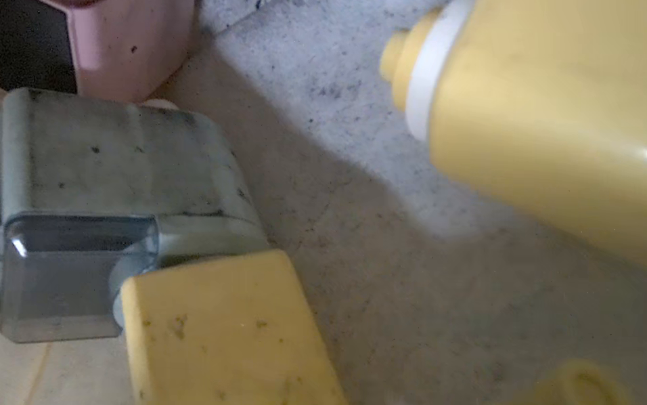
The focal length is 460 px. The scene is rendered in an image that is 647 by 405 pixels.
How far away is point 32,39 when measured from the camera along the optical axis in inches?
4.80

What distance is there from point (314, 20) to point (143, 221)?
9.5cm

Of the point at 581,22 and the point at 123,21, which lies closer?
the point at 581,22

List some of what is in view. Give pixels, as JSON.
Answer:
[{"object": "yellow crank sharpener", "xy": [227, 387]}]

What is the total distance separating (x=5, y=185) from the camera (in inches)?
3.79

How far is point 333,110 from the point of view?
0.160 meters

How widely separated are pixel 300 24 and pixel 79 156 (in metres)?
0.093

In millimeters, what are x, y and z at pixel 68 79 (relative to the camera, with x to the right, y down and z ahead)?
(-76, -35, 126)

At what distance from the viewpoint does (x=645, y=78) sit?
8.8cm

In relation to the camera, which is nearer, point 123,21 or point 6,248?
point 6,248

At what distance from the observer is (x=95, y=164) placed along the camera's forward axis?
11.0cm

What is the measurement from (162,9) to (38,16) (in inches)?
1.56

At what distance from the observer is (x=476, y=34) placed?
102 mm

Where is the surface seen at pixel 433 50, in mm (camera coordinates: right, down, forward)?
(21, -29, 108)

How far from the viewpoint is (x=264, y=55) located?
17.6 cm

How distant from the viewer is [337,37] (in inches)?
6.37
